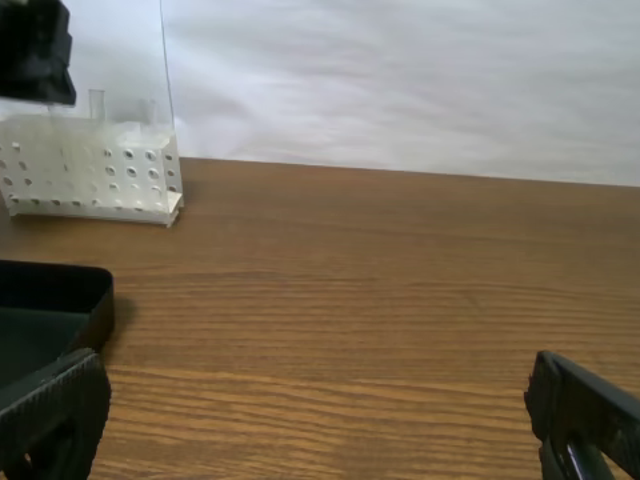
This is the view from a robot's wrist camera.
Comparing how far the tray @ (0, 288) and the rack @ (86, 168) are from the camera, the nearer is the tray.
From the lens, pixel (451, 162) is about 62.1 centimetres away.
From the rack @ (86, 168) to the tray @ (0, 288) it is 15.1 centimetres.
